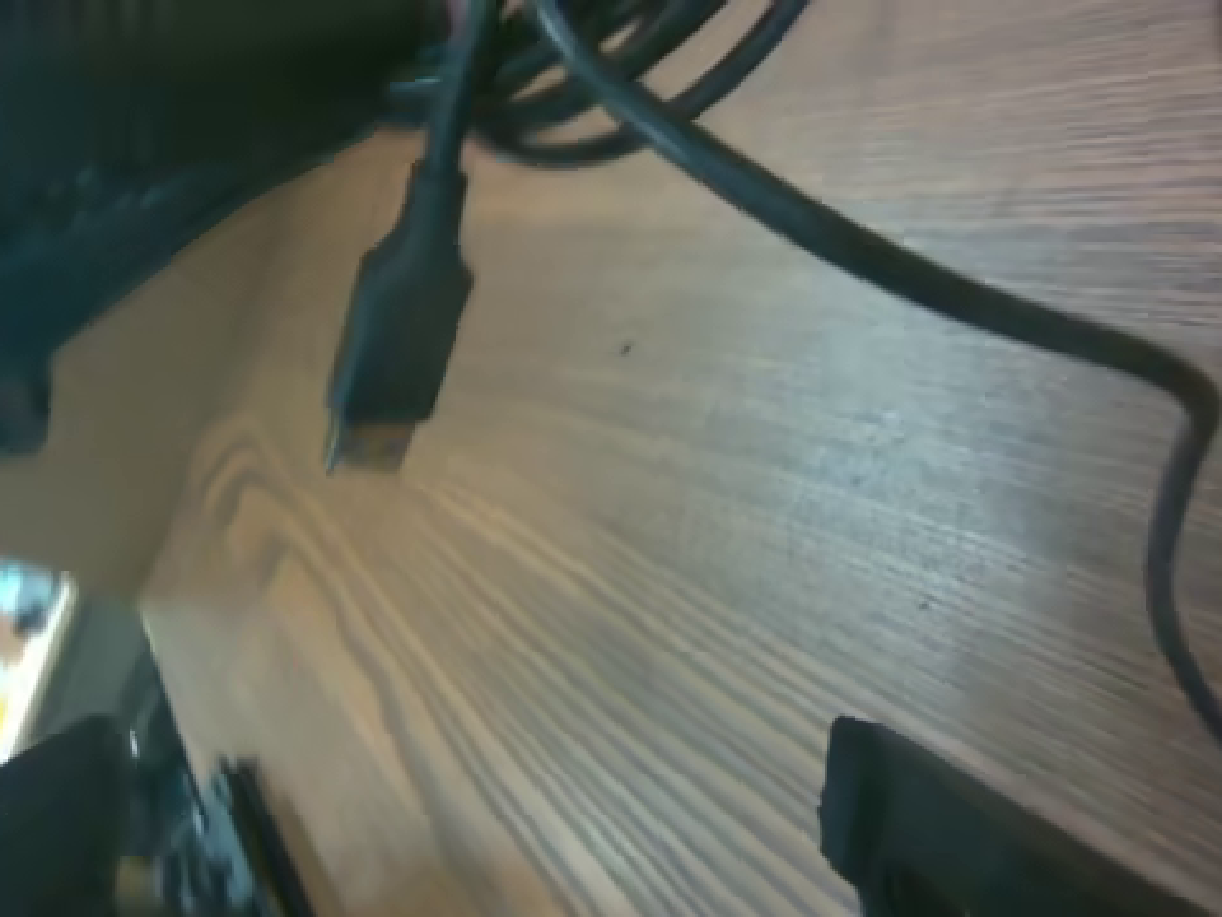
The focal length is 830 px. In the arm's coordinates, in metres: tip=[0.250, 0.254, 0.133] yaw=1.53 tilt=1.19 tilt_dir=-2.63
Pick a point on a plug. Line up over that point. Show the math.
Plug: pixel (413, 284)
Spot straight below the gripper: (1028, 822)
Offset right in the picture ≈ -0.002 m
Offset up in the picture ≈ 0.063 m
Picture right, in the arm's axes = (cos(yaw), sin(yaw)) = (cos(1.53), sin(1.53)) = (0.041, 0.999)
Picture up, in the arm's axes = (-sin(yaw), cos(yaw)) = (-0.999, 0.041)
Move = offset right * picture right + offset up * picture up = -0.002 * (0.041, 0.999) + 0.063 * (-0.999, 0.041) = (-0.063, 0.001) m
Target = tip + move = (0.250, 0.254) + (-0.063, 0.001) = (0.187, 0.255) m
Length of the move = sqrt((-0.063)^2 + 0.001^2) = 0.063 m
Lined up already (within 0.02 m)? 0.063 >= 0.02, so no
